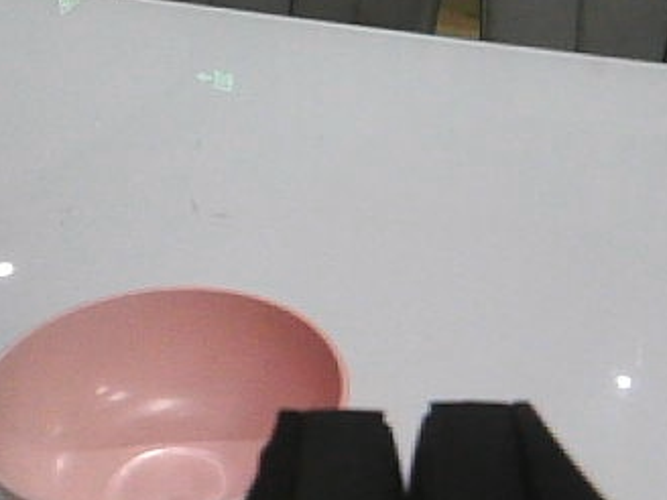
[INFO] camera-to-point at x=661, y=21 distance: 1273 mm.
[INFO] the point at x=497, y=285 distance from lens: 554 mm.
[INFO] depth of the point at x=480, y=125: 749 mm.
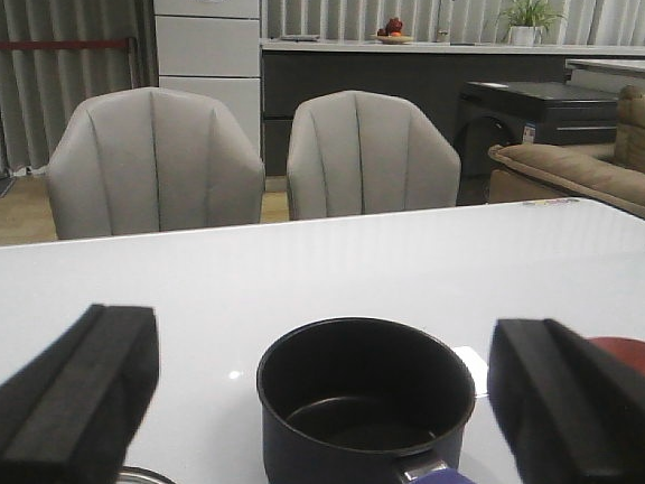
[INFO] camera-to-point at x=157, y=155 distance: 1343 mm.
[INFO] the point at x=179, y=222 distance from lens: 1380 mm.
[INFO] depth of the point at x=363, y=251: 878 mm.
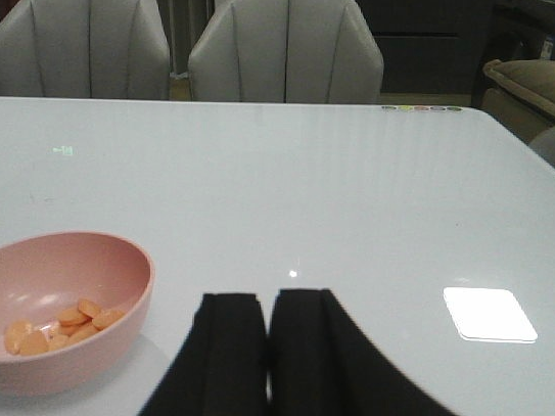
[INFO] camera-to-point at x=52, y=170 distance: 622 mm.
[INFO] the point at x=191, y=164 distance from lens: 652 mm.
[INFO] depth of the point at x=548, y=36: 1669 mm.
